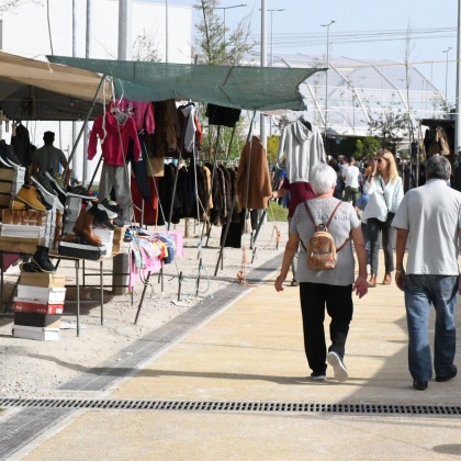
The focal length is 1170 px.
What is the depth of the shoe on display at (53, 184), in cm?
1184.4
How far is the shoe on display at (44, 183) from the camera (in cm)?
1169.5
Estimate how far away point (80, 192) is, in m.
12.098
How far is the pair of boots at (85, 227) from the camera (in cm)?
1154.7
